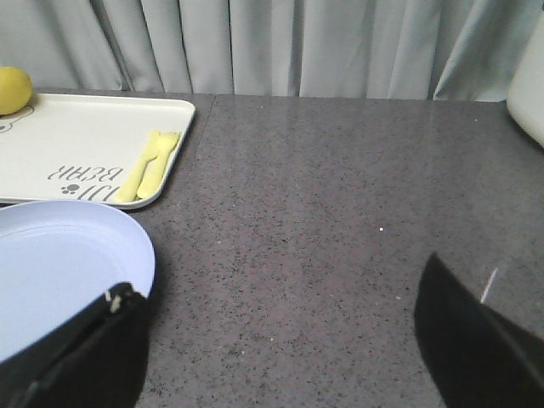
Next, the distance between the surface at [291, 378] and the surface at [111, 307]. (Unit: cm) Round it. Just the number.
25
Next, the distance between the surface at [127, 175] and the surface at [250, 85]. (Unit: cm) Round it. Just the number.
29
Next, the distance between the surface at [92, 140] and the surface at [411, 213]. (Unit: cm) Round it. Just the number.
43
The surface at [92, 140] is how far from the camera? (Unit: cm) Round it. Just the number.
58
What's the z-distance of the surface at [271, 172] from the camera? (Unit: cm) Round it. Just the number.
53
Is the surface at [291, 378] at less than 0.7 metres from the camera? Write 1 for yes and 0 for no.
1
